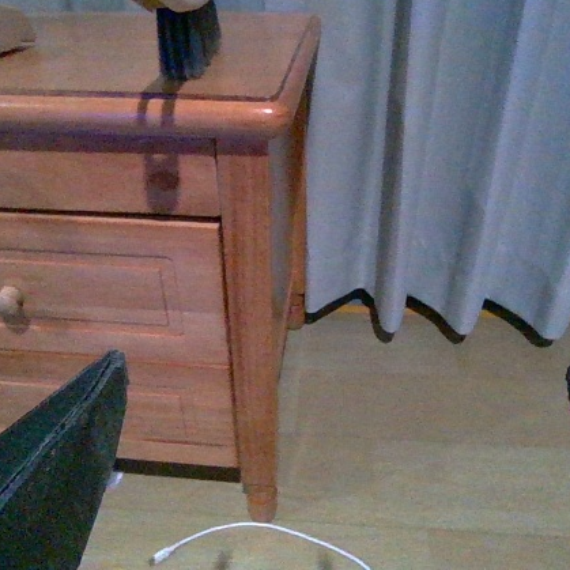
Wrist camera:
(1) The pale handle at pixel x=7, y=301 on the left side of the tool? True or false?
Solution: True.
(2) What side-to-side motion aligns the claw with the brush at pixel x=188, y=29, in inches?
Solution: Close to 3.7 inches to the left.
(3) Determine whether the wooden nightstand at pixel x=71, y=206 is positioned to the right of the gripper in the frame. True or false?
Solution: False.
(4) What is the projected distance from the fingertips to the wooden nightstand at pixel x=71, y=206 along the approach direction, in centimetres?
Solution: Close to 30.5 centimetres.
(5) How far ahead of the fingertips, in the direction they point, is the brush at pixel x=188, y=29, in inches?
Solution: Around 14.0 inches to go.
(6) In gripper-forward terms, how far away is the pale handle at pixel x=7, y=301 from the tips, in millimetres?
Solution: Estimated 298 millimetres.
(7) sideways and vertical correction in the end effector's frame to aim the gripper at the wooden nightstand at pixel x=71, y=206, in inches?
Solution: You'd move 7.4 inches to the left and 4.4 inches down.
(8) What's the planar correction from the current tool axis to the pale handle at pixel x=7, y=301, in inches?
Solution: To line the gripper up with the pale handle at pixel x=7, y=301 in its own frame, it should move 10.2 inches to the left and 7.8 inches down.
